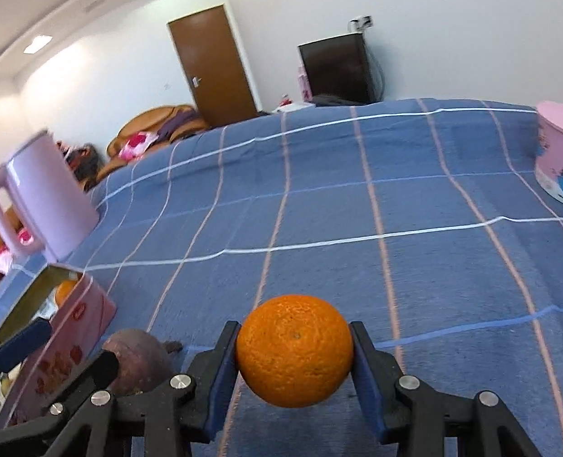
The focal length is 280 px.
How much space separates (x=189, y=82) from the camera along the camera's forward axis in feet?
11.809

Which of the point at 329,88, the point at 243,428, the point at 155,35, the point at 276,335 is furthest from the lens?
the point at 155,35

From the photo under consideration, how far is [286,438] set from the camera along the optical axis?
10.6 centimetres

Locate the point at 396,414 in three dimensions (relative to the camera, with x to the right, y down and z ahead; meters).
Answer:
(0.031, 0.049, 0.058)

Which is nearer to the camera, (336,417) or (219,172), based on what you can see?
(336,417)

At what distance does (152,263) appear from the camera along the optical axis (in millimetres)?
265

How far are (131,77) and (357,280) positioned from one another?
4411 mm

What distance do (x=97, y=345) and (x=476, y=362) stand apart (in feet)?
0.920

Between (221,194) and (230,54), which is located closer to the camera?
(221,194)

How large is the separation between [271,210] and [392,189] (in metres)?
0.121

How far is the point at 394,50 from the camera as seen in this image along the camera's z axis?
1.153 metres

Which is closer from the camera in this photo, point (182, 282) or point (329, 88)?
point (182, 282)

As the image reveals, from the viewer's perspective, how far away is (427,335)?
5.00 inches

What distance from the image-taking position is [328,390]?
8.4 centimetres

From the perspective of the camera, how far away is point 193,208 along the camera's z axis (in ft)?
1.100

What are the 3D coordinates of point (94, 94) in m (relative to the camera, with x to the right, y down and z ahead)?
(-2.749, -2.051, 3.082)

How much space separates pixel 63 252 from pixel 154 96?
3.980 metres

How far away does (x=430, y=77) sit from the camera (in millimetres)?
1033

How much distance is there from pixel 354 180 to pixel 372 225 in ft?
0.262

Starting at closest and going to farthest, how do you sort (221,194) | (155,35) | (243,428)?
(243,428), (221,194), (155,35)

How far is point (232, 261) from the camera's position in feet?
0.750

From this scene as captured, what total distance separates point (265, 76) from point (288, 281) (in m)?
3.700

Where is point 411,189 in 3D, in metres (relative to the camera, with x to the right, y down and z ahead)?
(0.123, -0.039, 0.245)
